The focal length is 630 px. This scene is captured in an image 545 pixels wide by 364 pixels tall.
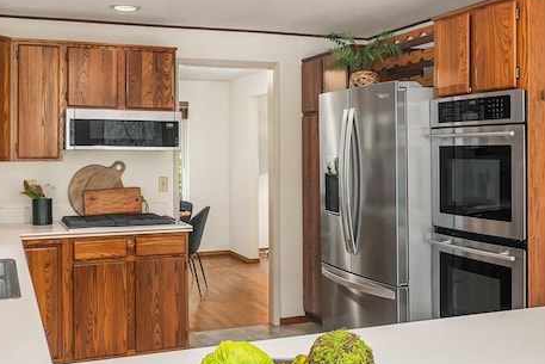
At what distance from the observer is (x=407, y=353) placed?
146cm

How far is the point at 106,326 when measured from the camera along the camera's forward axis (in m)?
3.94

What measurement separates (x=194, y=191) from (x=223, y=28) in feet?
12.6

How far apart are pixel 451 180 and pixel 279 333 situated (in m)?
2.09

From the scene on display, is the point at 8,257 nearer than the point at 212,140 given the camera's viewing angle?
Yes

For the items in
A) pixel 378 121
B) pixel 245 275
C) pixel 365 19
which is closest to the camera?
pixel 378 121

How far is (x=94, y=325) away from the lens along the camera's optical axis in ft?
12.8

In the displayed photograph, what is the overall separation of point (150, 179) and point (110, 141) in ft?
1.84

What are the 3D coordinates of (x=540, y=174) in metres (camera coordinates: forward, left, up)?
(2.91, -1.21, 0.03)

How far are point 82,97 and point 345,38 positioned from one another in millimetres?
1814

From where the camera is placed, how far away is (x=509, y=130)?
2.94 metres

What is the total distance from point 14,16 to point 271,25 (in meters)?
1.82

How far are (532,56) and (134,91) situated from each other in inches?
101

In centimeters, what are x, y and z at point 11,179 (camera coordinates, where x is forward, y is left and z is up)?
(428, 182, 2)

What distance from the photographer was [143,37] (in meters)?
4.60

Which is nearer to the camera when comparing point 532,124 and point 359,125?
point 532,124

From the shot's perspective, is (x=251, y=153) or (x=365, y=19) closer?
(x=365, y=19)

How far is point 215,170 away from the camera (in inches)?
331

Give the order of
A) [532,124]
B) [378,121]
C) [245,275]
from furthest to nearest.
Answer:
[245,275], [378,121], [532,124]

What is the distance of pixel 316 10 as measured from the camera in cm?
419

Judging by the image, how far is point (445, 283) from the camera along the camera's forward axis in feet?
11.2

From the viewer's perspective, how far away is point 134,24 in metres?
4.55

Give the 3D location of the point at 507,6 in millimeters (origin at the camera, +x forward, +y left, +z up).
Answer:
(2985, -1090, 815)
